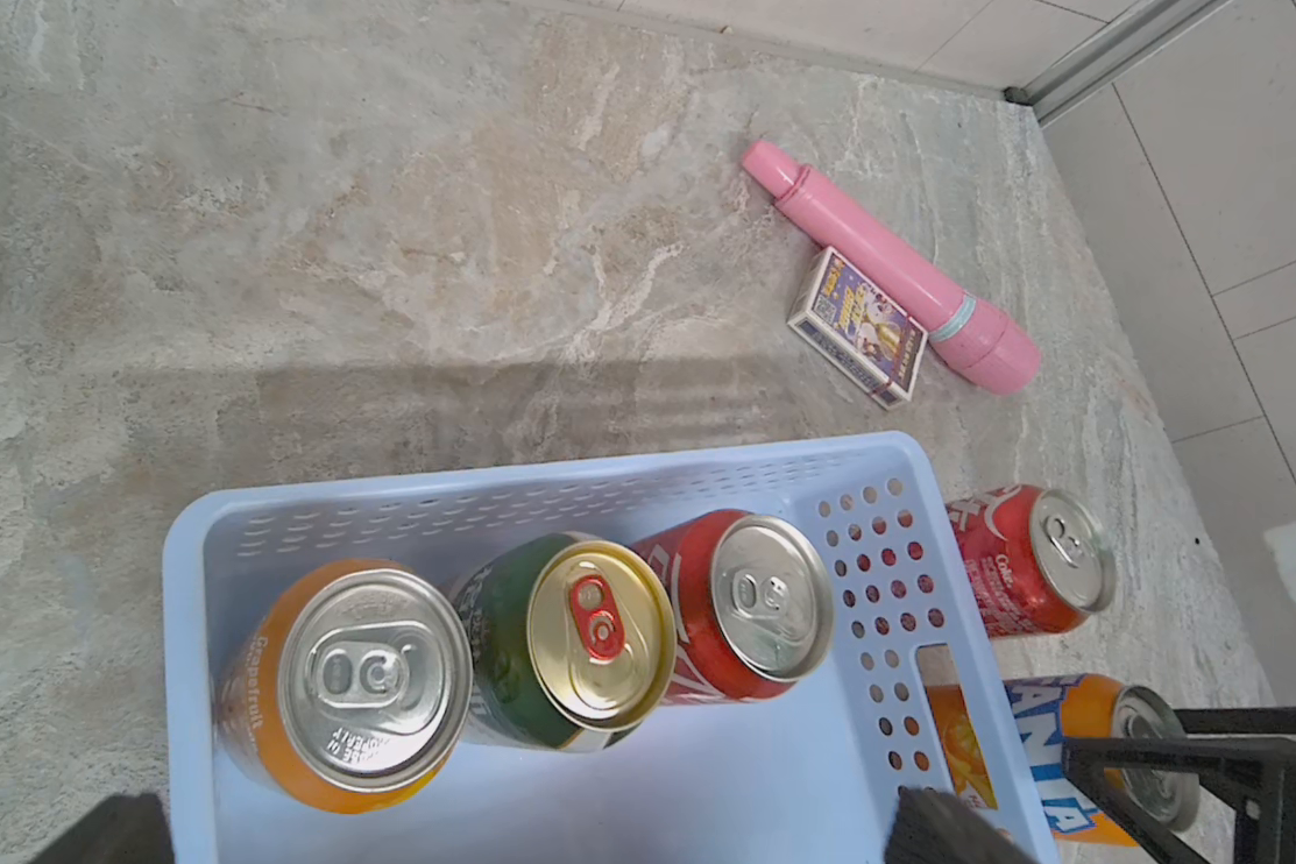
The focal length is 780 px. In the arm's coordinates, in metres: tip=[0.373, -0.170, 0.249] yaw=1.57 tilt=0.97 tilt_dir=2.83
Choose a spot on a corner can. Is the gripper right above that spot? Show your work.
Corner can: at (349, 681)
Spot straight below the gripper: (330, 791)
Gap right in the picture ~ 0.002 m
Gap up in the picture ~ 0.024 m
Picture right, in the arm's axes = (cos(yaw), sin(yaw)) = (cos(1.57), sin(1.57)) = (0.001, 1.000)
Picture up, in the arm's axes = (-sin(yaw), cos(yaw)) = (-1.000, 0.001)
Move = gap right * picture right + gap up * picture up = 0.002 * (0.001, 1.000) + 0.024 * (-1.000, 0.001) = (-0.024, 0.002) m
Goal = tip + move = (0.373, -0.170) + (-0.024, 0.002) = (0.349, -0.168) m
Distance to move = sqrt((-0.024)**2 + 0.002**2) = 0.024 m
Lined up (within 0.02 m)? 0.024 >= 0.02, so no
